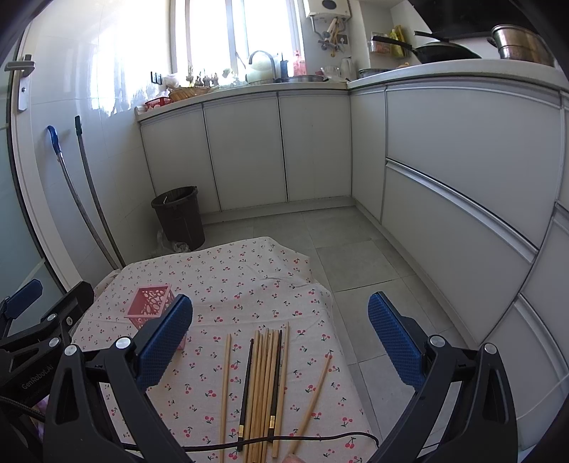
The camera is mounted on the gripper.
The camera's distance to the holder at (x=150, y=305) is greater than its distance to the chopsticks at (x=264, y=389) by 9.2 centimeters.
In terms of distance to the camera, between the spot at pixel (x=154, y=136) and the spot at pixel (x=435, y=345) the larger belongs to the spot at pixel (x=154, y=136).
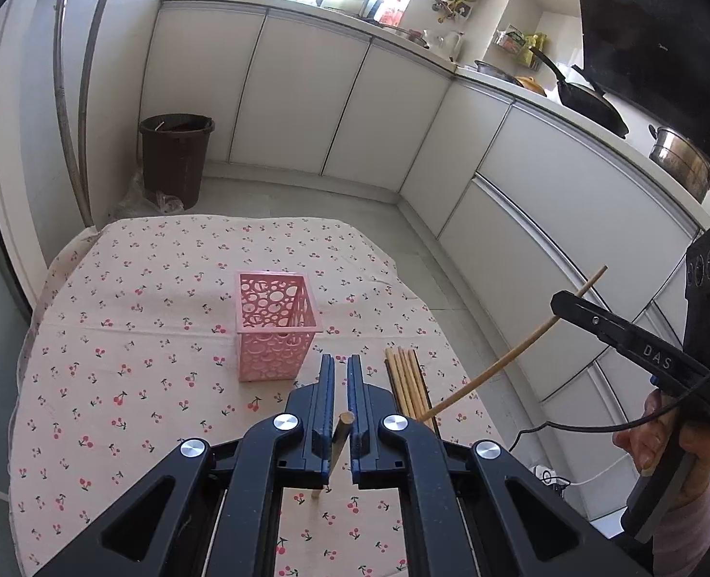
In terms of distance to the camera, between the brown bin at (x=176, y=162) and the pink perforated holder at (x=275, y=331) the larger belongs to the brown bin.
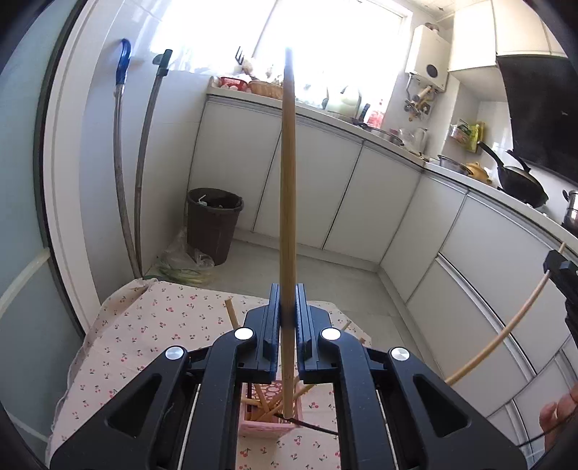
In terms of distance to the camera, between the upright chopstick at (x=289, y=203) and the spot at pixel (x=194, y=95) the larger belongs to the spot at pixel (x=194, y=95).
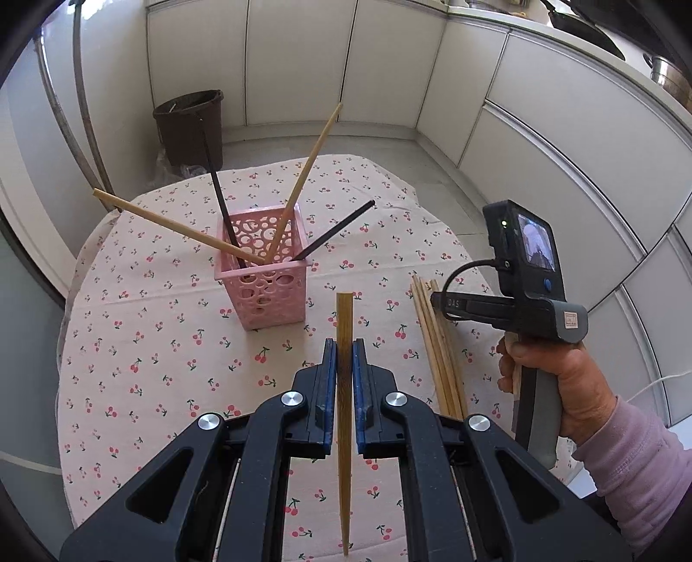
In terms of distance to the camera, between the pink basket at (x=264, y=281) and the spot at pixel (x=167, y=331) the larger belongs to the spot at pixel (x=167, y=331).
